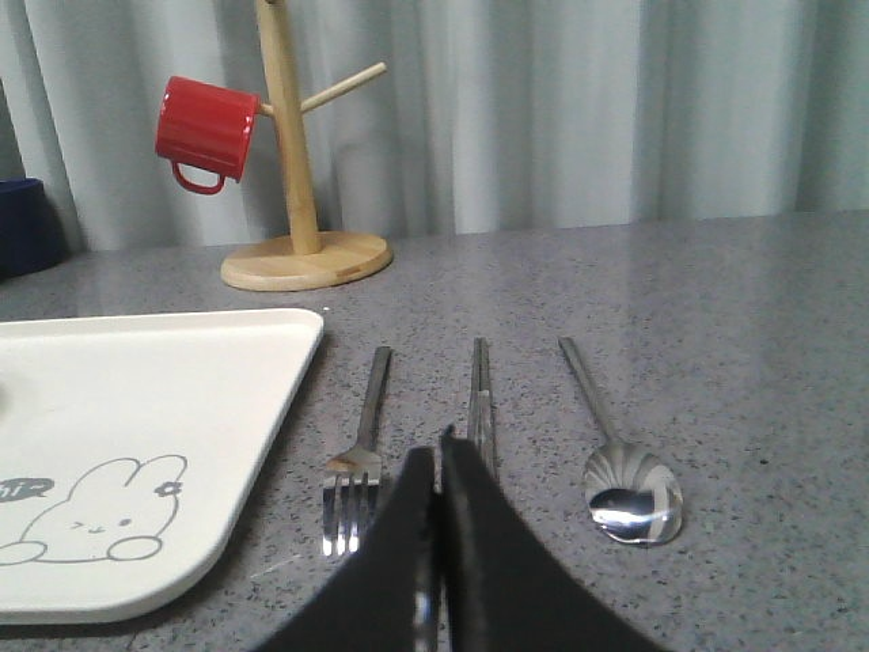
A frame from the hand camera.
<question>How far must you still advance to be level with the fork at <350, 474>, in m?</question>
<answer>Around 0.132 meters to go.</answer>
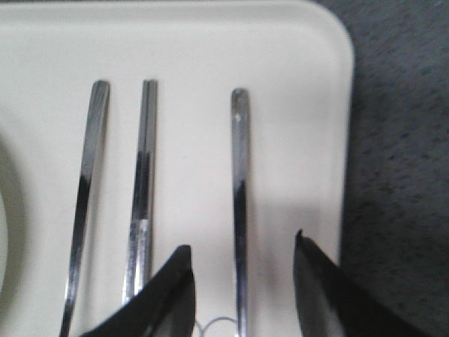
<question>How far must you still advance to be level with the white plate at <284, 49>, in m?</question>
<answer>Around 0.110 meters to go.</answer>
